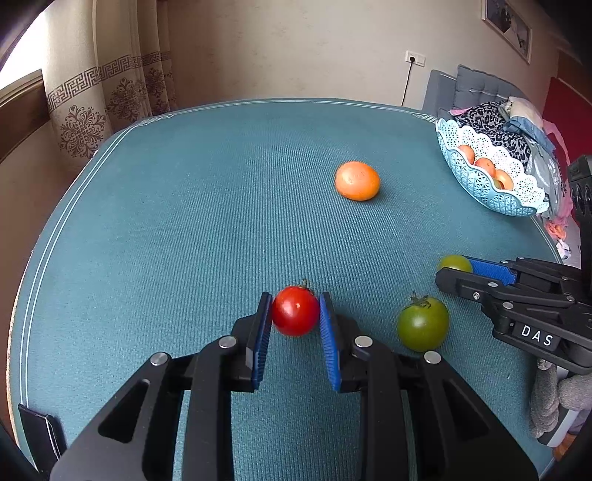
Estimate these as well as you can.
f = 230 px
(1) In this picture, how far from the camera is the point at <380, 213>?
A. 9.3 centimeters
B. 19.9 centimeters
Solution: B
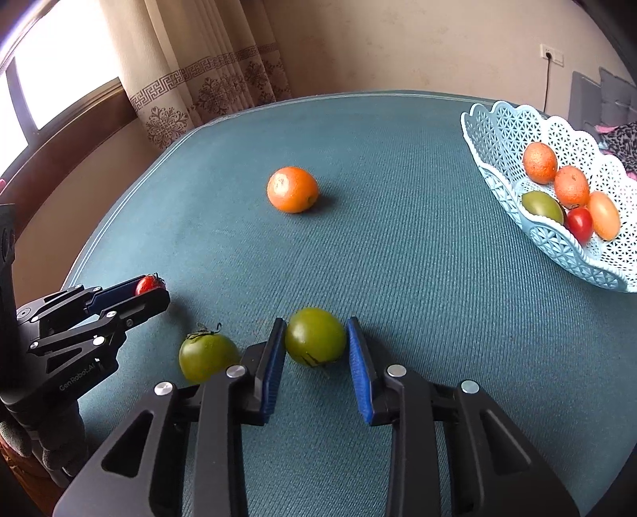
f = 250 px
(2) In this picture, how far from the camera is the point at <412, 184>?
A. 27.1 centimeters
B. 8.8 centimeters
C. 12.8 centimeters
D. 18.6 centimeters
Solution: D
